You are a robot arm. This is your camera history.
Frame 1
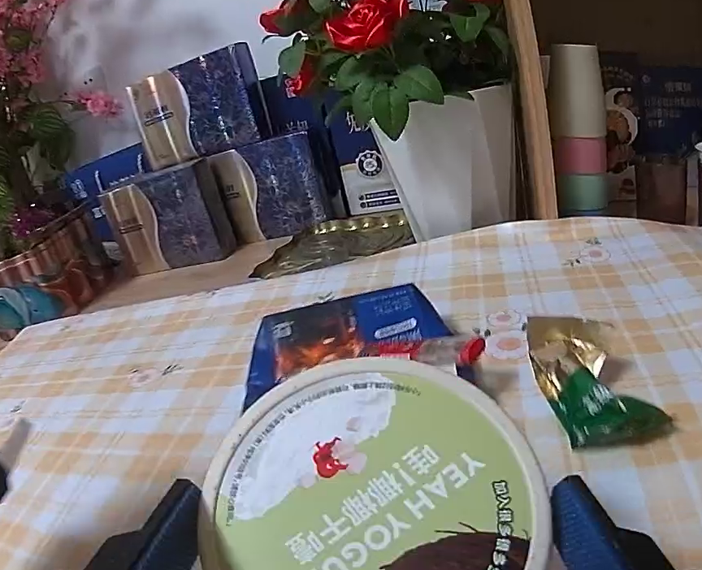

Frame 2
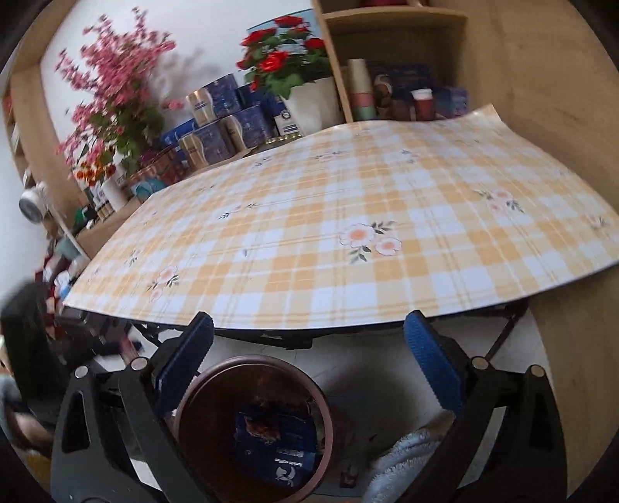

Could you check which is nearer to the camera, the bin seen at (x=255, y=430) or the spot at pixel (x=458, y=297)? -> The spot at pixel (x=458, y=297).
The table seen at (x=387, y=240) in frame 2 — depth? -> 23.5 centimetres.
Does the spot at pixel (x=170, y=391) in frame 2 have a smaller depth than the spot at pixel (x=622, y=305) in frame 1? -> Yes.
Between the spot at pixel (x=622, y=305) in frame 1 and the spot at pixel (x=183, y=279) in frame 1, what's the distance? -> 62.9 centimetres.
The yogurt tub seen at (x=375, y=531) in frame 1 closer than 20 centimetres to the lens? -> Yes.
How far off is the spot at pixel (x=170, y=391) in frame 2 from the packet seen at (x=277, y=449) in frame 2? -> 37.4 centimetres.
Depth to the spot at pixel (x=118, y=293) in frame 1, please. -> 79.6 centimetres.
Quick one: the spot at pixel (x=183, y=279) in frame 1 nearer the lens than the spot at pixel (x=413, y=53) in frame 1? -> No.
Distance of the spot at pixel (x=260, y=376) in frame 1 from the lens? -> 33.8 centimetres.
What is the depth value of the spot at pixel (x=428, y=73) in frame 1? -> 42.3 centimetres.
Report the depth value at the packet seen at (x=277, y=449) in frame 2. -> 29.6 centimetres.
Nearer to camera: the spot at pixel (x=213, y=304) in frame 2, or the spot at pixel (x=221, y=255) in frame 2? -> The spot at pixel (x=213, y=304) in frame 2.
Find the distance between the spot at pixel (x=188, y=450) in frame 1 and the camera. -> 30.9 centimetres.
